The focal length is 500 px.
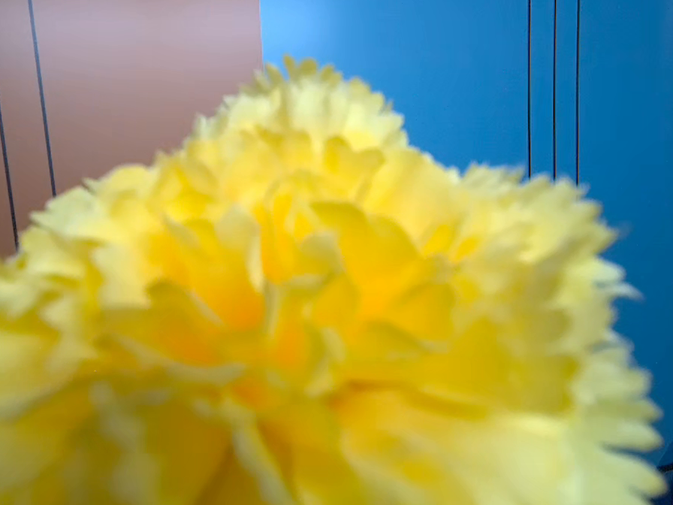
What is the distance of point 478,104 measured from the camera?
58.2 centimetres

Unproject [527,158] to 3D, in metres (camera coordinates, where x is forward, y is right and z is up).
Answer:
(0.617, 0.222, 0.105)

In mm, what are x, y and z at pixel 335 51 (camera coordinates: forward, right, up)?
(511, -3, 191)

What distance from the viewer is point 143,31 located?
1.439ft

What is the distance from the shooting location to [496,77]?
0.587 meters

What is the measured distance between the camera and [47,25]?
0.409m

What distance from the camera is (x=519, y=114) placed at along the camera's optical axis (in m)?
0.605

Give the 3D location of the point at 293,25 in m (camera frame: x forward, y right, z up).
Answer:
(0.491, -0.044, 0.209)

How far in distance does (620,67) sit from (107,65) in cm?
59.4

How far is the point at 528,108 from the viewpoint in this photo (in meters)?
0.608

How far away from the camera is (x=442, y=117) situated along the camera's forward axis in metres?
0.567

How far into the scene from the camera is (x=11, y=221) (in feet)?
1.364

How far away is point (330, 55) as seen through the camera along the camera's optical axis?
510 mm

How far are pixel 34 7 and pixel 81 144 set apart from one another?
11.1cm
